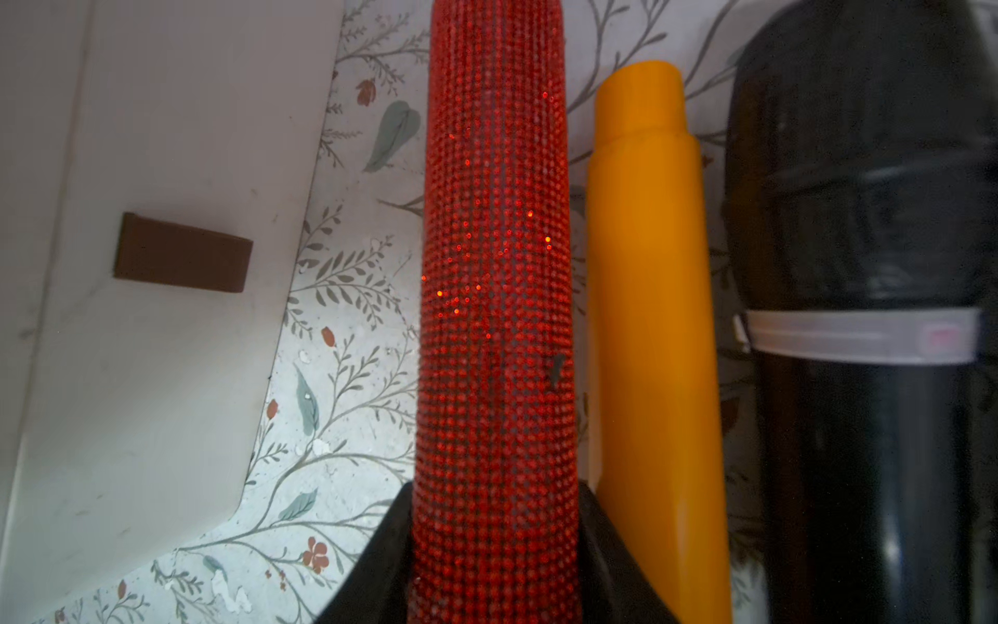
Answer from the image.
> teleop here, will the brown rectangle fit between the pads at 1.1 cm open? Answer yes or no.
No.
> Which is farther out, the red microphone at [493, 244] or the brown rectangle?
I'd go with the brown rectangle.
